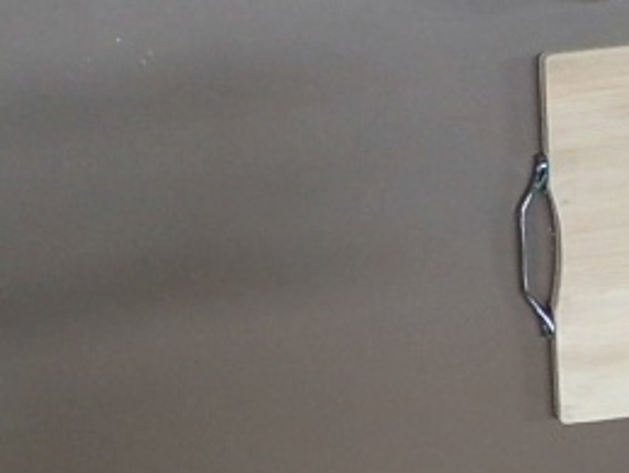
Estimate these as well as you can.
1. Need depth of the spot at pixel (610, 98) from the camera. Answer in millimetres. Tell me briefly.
That's 536 mm.
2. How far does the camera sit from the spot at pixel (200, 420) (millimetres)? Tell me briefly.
Roughly 609 mm from the viewpoint.
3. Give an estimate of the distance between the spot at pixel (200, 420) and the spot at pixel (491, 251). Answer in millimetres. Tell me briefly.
Around 215 mm, point to point.
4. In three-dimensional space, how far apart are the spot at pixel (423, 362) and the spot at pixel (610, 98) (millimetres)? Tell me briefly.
They're about 199 mm apart.
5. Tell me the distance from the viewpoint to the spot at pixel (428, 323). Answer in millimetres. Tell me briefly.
587 mm or so.
